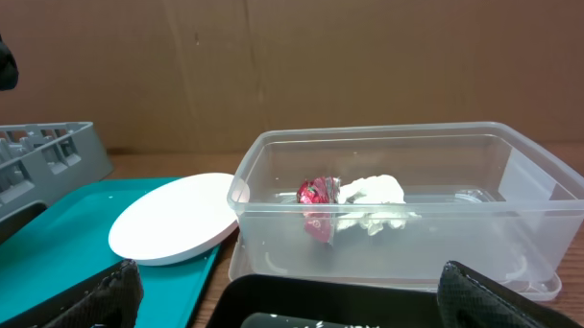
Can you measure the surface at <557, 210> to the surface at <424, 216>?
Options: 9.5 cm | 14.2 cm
9.5 cm
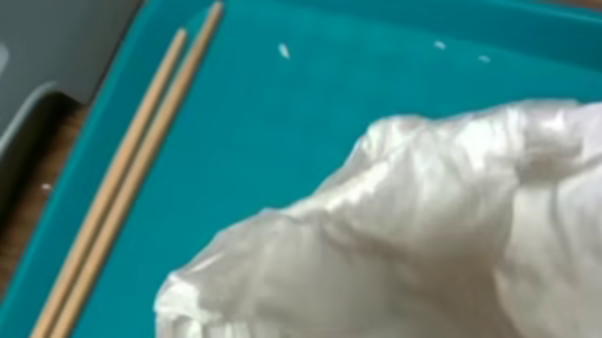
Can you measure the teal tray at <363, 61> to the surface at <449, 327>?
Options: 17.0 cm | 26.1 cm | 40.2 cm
17.0 cm
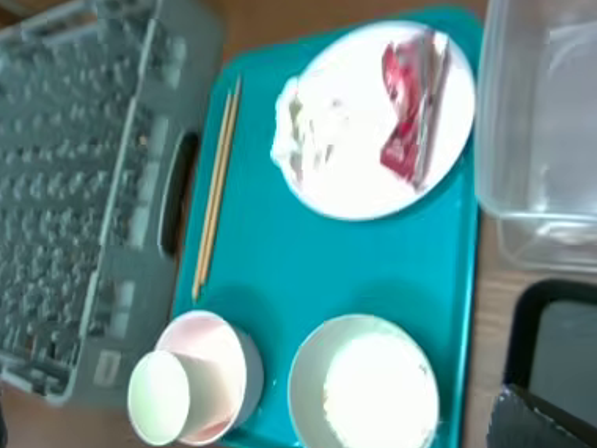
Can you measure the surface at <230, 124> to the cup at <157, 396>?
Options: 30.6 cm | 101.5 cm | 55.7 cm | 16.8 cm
30.6 cm
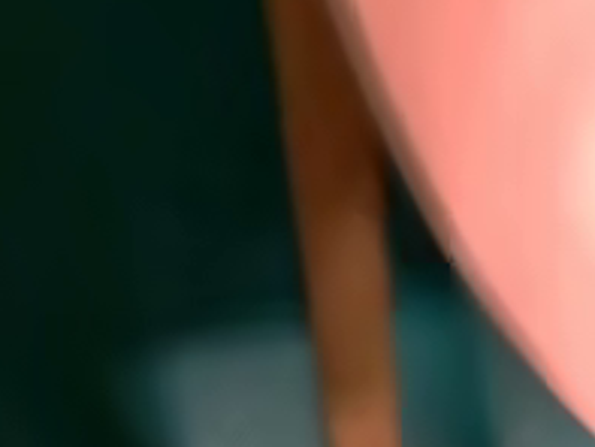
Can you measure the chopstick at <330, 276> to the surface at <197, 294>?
1.2 cm
